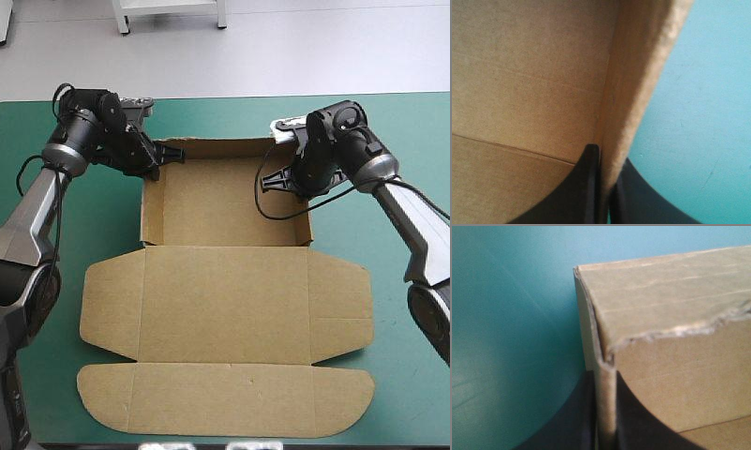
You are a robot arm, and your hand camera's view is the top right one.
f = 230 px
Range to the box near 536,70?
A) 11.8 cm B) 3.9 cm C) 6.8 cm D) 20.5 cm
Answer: D
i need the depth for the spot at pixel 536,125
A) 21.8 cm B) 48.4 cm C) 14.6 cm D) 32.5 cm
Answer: A
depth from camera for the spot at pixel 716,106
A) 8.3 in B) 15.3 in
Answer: A
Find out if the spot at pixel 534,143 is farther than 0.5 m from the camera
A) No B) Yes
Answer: A
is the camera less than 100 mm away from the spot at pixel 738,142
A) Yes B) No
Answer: B
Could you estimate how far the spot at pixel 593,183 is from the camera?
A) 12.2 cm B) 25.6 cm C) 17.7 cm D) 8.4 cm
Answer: D
